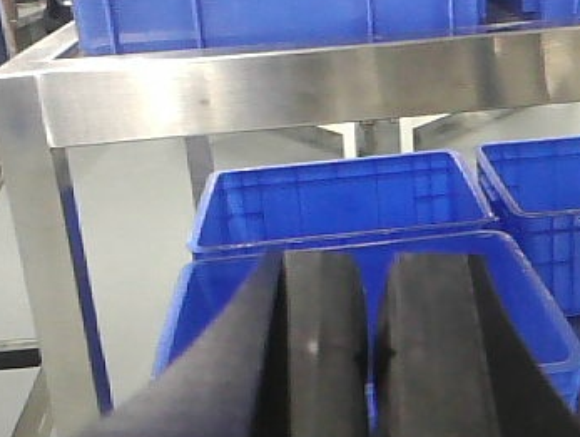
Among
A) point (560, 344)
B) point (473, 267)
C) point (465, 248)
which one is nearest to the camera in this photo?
point (473, 267)

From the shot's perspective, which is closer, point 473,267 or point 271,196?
point 473,267

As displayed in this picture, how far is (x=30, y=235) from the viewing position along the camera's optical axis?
64.7 centimetres

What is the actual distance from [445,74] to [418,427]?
0.54 m

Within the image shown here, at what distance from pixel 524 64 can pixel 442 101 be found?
67 mm

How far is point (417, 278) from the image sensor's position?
109 mm

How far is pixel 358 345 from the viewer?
105mm

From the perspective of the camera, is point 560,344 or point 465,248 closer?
point 560,344

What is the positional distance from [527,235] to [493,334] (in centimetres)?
105.8

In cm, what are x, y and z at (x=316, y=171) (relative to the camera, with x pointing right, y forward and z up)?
(4.5, 137.6, 7.8)

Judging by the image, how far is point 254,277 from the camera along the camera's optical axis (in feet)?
0.38

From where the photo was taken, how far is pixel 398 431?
0.08 metres

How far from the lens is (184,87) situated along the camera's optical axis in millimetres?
605

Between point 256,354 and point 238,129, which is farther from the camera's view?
point 238,129

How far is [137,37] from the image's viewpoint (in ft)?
2.13

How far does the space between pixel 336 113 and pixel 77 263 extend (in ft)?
0.77

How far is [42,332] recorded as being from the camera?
675 mm

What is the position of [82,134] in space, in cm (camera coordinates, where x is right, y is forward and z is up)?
(-15.3, 62.0, 6.2)

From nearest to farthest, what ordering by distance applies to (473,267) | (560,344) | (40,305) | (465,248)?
1. (473,267)
2. (40,305)
3. (560,344)
4. (465,248)

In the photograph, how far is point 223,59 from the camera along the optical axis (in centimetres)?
59.6

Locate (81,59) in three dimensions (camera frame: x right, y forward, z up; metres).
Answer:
(-0.162, 0.647, 0.124)

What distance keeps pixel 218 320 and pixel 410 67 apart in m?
0.52

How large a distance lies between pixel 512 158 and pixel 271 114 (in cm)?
84.4
